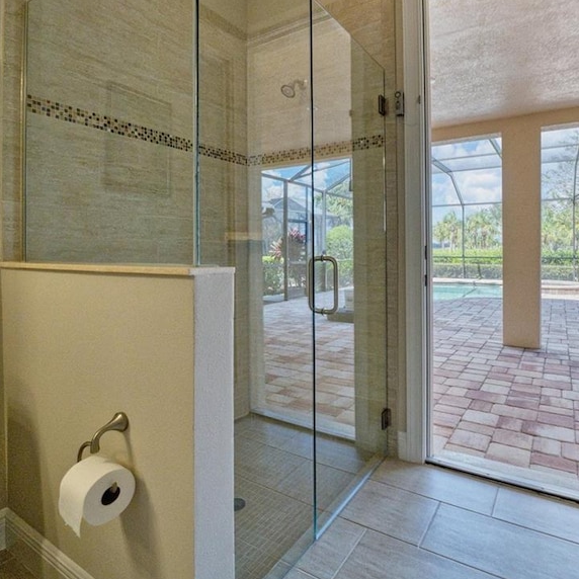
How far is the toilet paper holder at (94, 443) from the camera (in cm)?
99.9
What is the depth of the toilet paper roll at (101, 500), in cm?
93.0
